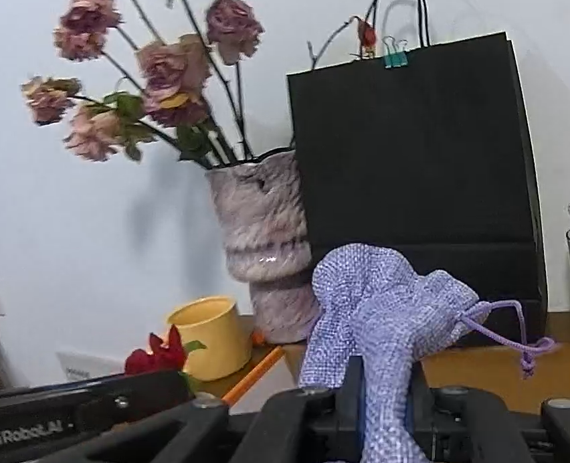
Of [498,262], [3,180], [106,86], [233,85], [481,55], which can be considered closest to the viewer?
[481,55]

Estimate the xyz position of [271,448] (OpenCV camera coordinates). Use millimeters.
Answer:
(-3, 34, 74)

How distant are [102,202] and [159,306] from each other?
0.790 feet

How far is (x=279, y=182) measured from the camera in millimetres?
600

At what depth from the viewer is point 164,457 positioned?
7.1cm

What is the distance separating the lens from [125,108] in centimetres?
61.5

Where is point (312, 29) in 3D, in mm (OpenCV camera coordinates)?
(29, -268, 623)

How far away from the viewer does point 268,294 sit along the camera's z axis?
2.105ft

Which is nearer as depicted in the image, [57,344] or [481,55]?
[481,55]

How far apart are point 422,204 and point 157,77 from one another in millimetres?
308

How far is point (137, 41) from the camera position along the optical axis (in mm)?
800

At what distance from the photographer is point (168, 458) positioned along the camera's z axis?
0.233ft

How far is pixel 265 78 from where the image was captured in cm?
68.4

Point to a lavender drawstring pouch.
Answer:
[375,303]

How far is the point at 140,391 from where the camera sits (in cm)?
17.1

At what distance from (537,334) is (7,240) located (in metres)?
1.36

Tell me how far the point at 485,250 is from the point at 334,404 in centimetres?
41.0

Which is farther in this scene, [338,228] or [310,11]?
[310,11]
